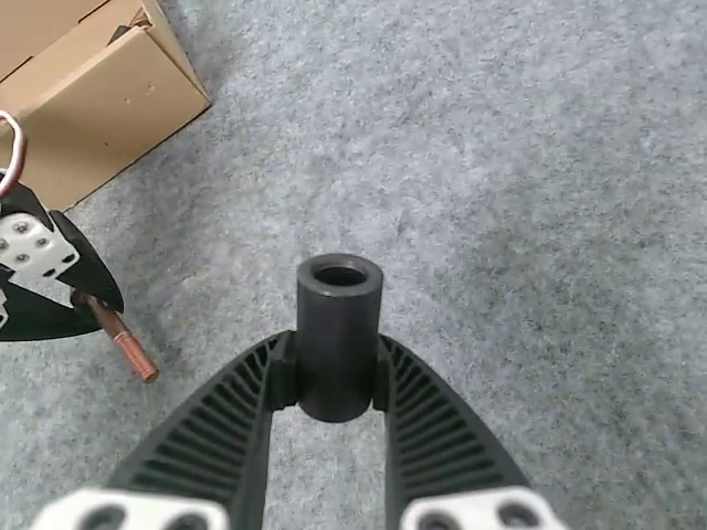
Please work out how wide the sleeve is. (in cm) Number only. 2.0
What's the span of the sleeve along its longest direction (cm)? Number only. 4.2
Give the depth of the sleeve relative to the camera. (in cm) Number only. 11.1
